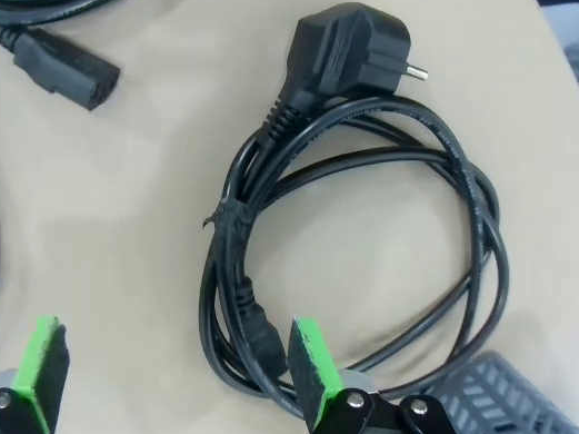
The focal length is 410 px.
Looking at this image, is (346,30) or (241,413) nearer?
(346,30)

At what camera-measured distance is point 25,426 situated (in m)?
0.072

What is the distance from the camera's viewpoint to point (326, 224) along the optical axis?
0.189 meters

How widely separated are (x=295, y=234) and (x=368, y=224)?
35 mm

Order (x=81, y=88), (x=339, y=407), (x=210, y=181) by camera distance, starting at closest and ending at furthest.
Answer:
(x=339, y=407), (x=81, y=88), (x=210, y=181)

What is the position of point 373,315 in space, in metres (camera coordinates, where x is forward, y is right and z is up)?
(0.196, 0.042, -0.049)

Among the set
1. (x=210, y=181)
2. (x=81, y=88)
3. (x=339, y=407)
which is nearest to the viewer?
(x=339, y=407)

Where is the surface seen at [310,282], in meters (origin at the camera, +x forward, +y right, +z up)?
(0.199, 0.010, -0.032)

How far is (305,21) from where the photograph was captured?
0.149 meters

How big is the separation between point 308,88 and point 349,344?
0.129 m

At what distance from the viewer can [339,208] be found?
18.5 centimetres

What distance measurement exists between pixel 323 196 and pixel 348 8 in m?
0.084

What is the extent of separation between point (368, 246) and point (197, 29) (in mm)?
132

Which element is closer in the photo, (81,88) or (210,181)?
(81,88)

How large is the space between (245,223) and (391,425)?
0.101 metres

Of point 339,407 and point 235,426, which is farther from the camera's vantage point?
point 235,426

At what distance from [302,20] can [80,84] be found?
0.092 m

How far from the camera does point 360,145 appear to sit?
0.585 feet

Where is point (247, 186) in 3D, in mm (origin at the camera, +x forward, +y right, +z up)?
(166, -17, 13)

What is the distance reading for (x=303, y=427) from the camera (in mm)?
227

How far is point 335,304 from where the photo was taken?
0.198 metres

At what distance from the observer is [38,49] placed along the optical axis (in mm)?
138

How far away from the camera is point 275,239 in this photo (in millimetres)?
197
